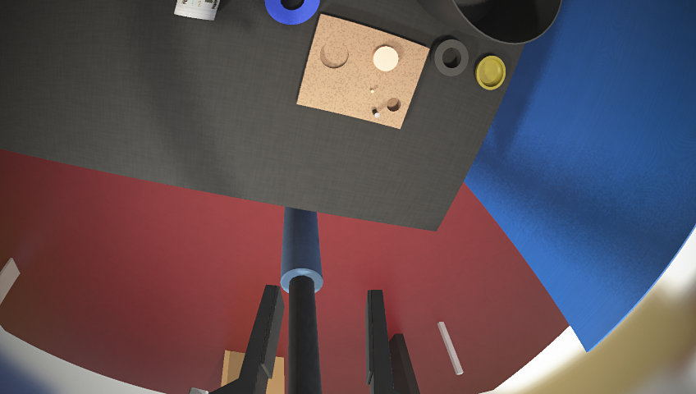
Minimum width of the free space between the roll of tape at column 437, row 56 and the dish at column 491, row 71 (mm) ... 23 millimeters
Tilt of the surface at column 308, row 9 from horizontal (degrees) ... 0 deg
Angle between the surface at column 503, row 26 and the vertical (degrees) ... 6 deg
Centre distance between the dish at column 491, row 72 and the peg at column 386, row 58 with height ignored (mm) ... 182 millimeters
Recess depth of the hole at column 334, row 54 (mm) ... 6 millimeters
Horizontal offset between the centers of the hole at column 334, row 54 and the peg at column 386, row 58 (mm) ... 70 millimeters
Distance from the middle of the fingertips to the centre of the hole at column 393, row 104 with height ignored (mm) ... 124 millimeters
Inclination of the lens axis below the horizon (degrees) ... 56 deg
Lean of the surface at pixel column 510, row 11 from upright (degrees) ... 7 deg
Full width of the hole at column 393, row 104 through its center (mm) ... 22 millimeters
